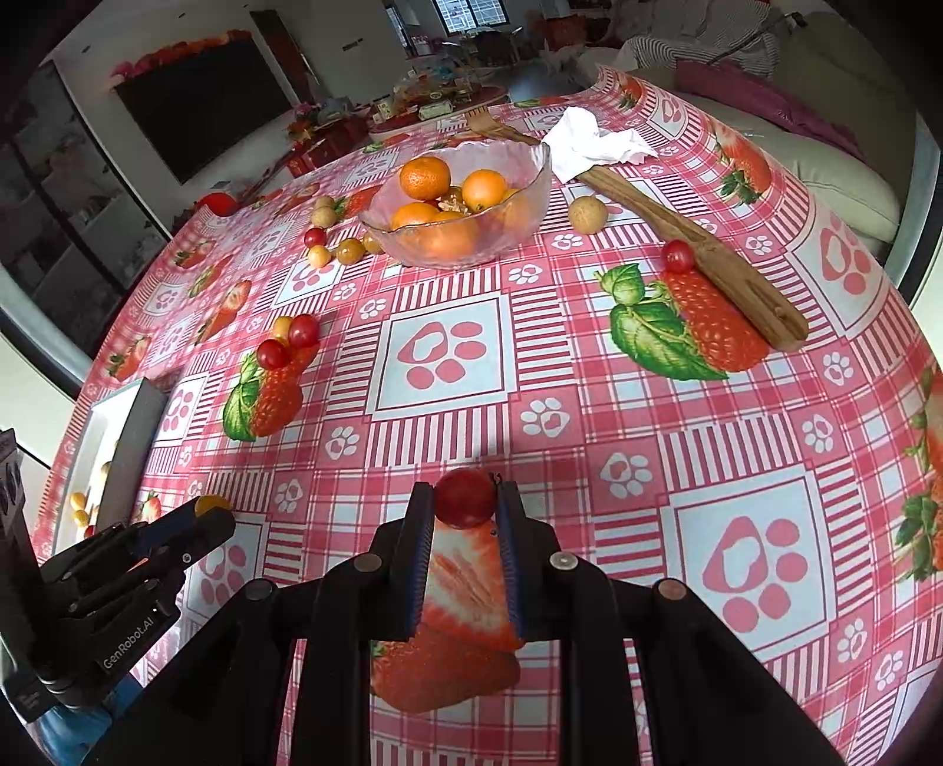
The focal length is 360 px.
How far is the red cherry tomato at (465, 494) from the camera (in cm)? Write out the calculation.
Actual span ≈ 2.1 cm
Opposite edges: (464, 528), (466, 467)
Span in the image = √((466 − 464)² + (528 − 467)²) = 61 px
Depth = focal length × actual span ÷ span in the image = 360 × 2.1 ÷ 61 = 12.4 cm
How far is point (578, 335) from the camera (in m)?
0.16
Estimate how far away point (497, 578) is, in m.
0.12
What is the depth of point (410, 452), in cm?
15.8
